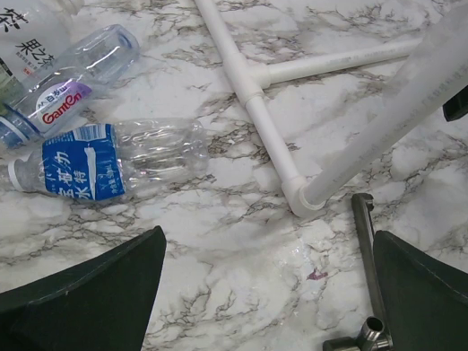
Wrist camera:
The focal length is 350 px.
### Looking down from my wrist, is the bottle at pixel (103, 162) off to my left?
Yes.

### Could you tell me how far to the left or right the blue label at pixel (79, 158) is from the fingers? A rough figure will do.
For the blue label at pixel (79, 158): 202 mm to the left.

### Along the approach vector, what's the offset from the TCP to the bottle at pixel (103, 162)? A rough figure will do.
Approx. 179 mm.

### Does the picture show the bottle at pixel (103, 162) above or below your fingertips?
In the picture, the bottle at pixel (103, 162) is above the fingertips.

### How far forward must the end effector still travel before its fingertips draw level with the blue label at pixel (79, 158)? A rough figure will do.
Still 175 mm.

